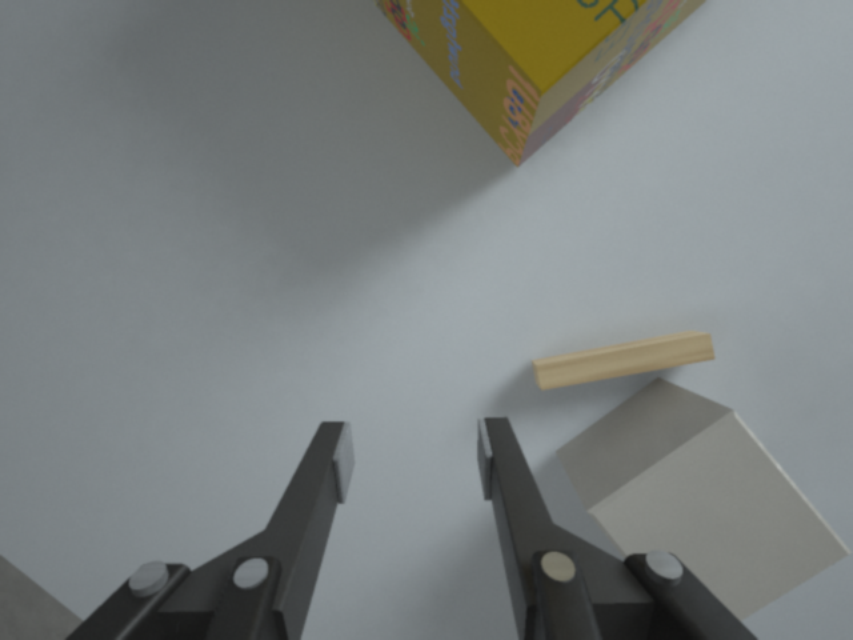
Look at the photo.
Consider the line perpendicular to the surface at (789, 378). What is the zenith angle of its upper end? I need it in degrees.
0°
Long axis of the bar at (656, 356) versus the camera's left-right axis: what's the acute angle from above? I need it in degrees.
12°
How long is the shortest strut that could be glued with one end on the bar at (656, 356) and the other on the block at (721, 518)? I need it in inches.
0.2 in
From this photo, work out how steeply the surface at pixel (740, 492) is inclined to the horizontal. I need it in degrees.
0°
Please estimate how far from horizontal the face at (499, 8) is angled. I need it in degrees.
0°
